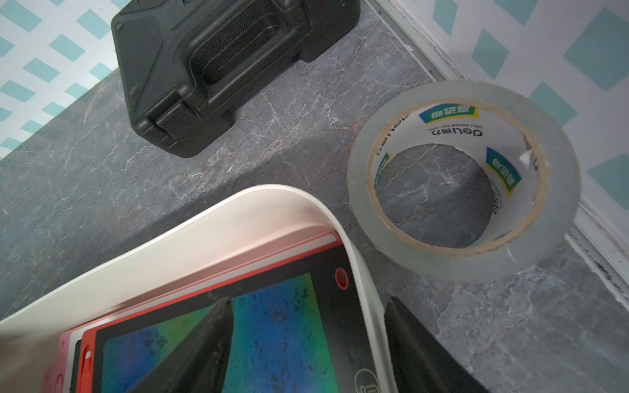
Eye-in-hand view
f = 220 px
> distance from camera to the spot at pixel <166, 337>, in inches? Use a full sentence.
The spot at pixel <166, 337> has a depth from the camera of 6.8 inches.
> How far away does the spot at pixel <467, 17> sit from the point where this was shot, in inches? Use a full sentence.
The z-distance from the camera to the spot at pixel <467, 17> is 7.3 inches.
> How far apart are the spot at pixel <166, 337> and the spot at pixel <550, 381> in real space, point to point, in inches? Use a full sentence.
The direct distance between the spot at pixel <166, 337> and the spot at pixel <550, 381> works out to 9.7 inches.
> Length of the straight line joining the spot at pixel <311, 175> and the spot at pixel <228, 352>, in inches? Use a full sentence.
Taking depth into account, the spot at pixel <311, 175> and the spot at pixel <228, 352> are 5.2 inches apart.
> What's the as-the-crow-flies distance from the spot at pixel <467, 17> to the spot at pixel <292, 112>, in inches? Use a full sentence.
The straight-line distance between the spot at pixel <467, 17> and the spot at pixel <292, 112> is 6.6 inches.
> Give me the depth of the spot at pixel <292, 112>. (Unit: inches) Use a full sentence.
The distance between the lens and the spot at pixel <292, 112> is 8.7 inches.
